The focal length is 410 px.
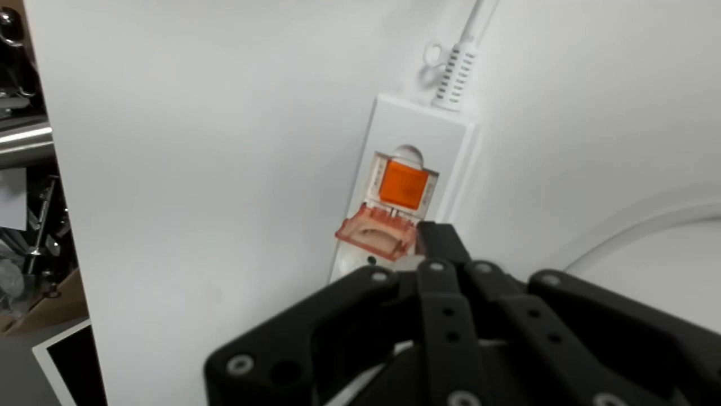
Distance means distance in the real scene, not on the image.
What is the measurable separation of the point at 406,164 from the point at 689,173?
0.129 meters

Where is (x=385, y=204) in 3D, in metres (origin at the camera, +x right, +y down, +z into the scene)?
(0.011, 0.000, 0.205)

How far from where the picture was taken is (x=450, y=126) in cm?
18.8

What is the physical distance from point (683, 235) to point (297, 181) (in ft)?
0.690

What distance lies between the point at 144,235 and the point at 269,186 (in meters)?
0.133

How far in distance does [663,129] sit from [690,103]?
0.014m

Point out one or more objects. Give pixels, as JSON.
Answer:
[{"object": "clear reddish cover", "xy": [379, 233]}]

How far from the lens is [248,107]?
270 millimetres

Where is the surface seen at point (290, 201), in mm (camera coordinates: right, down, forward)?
(-48, -3, 275)

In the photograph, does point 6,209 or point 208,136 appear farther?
point 6,209

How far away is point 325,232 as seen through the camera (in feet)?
0.889

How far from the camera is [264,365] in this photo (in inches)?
3.37

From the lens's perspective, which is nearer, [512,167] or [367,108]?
[512,167]

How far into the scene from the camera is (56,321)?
915mm

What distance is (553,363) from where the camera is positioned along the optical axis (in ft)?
0.260

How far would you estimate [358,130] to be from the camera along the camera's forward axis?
24.5 cm

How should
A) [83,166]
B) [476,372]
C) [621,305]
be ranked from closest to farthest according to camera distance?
[476,372]
[621,305]
[83,166]

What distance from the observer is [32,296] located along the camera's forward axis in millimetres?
853
